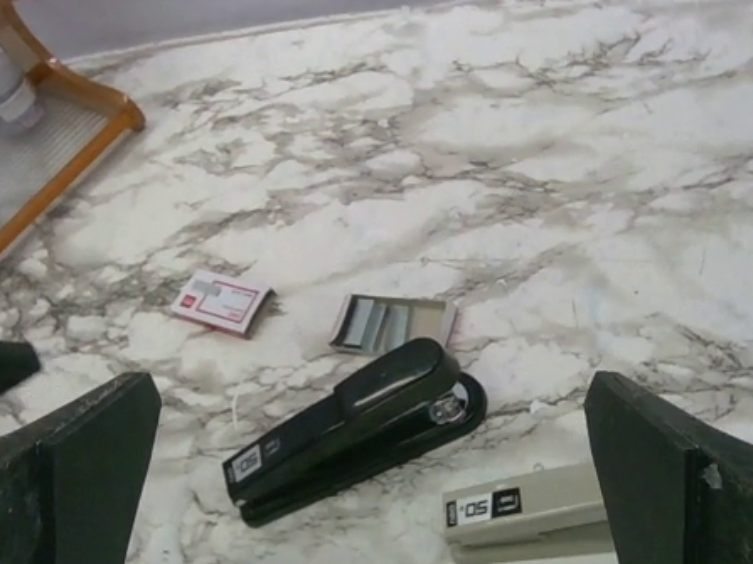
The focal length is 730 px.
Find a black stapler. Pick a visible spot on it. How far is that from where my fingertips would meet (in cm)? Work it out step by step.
Where the fingertips would meet: pixel (374, 388), depth ~ 14.9 cm
Black stapler: pixel (408, 404), depth ~ 38.9 cm
Forward = object depth - fingertip depth = 38.9 - 14.9 = 24.0 cm
Right of the fingertips ~ 1.0 cm
Down from the fingertips ~ 3.9 cm
Distance = sqrt(forward**2 + right**2 + down**2) = sqrt(24.0**2 + 1.0**2 + 3.9**2) = 24.3 cm
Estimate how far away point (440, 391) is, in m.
0.390
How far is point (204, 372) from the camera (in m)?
0.499
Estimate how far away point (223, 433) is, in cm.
46.7
